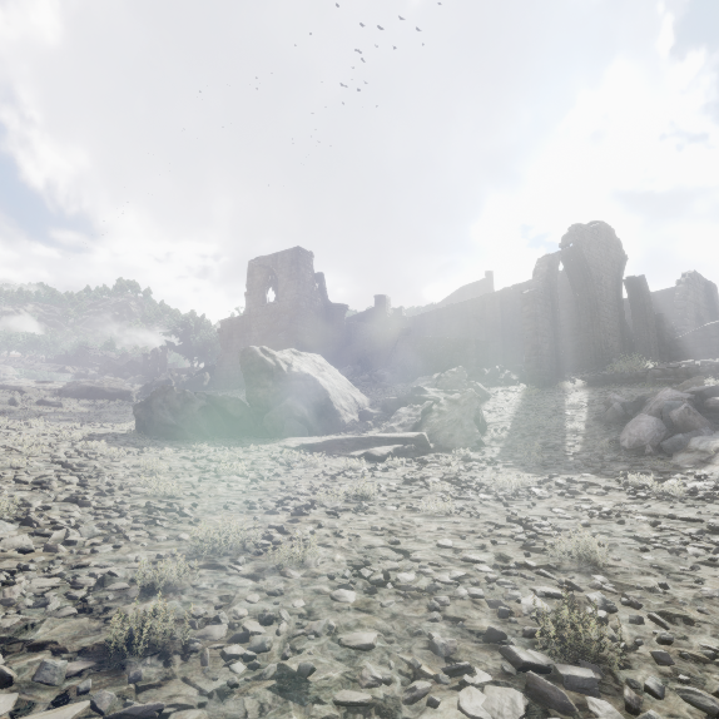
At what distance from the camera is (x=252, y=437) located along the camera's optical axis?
13.1 metres

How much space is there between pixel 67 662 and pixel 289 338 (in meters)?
30.4

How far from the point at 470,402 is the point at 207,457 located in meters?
6.86

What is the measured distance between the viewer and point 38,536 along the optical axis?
10.1ft

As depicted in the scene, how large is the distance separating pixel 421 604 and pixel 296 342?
29.6 metres

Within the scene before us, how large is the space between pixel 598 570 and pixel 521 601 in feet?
2.88

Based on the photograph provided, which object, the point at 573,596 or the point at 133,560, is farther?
the point at 133,560

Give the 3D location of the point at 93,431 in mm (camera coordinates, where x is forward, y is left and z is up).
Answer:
(13117, 8776, -2359)

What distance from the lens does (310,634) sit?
1.88 meters

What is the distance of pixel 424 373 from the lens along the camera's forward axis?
73.4ft

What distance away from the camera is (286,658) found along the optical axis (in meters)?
1.68

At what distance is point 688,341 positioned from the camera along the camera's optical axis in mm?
20907

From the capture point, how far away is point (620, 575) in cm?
265

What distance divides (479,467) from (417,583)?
17.5 ft

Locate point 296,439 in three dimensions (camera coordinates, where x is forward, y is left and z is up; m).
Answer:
(12.40, 1.96, -2.44)

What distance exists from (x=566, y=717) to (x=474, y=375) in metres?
18.1

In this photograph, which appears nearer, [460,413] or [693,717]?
[693,717]

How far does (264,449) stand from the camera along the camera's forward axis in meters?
11.0

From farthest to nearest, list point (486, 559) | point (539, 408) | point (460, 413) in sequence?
point (539, 408)
point (460, 413)
point (486, 559)

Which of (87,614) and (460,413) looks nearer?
(87,614)

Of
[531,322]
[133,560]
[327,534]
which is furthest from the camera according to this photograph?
[531,322]

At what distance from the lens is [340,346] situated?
34021 millimetres

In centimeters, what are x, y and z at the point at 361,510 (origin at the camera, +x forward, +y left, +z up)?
(441, -2, -164)
